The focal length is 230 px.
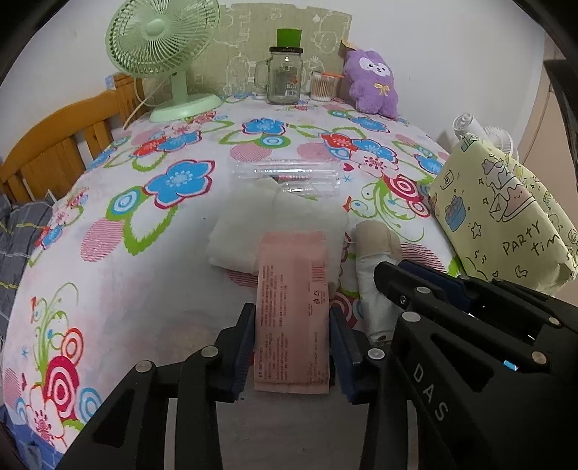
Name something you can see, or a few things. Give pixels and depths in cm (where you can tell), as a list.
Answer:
- clear plastic sleeve (288, 175)
- flat pink packet (292, 307): 11.1 cm
- folded white cloth (274, 223): 14.9 cm

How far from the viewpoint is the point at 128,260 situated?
0.147 m

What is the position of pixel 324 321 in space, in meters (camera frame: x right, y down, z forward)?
(0.018, 0.043, 0.106)

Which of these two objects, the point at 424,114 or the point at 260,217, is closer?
the point at 260,217

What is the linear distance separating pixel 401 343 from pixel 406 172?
268 millimetres

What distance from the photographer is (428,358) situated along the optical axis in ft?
0.150

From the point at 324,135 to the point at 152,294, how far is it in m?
0.309

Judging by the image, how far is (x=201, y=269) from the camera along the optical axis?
0.148m

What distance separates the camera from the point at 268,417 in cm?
8.8

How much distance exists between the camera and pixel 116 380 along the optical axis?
0.085 meters

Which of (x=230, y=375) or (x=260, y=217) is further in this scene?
(x=260, y=217)

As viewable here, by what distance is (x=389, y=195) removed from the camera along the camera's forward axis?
225 mm

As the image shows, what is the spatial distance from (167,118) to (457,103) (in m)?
0.933

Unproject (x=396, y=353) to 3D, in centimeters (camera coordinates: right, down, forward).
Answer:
(3.8, 4.0, 6.4)

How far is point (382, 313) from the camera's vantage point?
115mm

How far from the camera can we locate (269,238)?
0.135 meters

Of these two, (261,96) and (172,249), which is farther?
(261,96)

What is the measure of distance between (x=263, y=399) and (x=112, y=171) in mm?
334
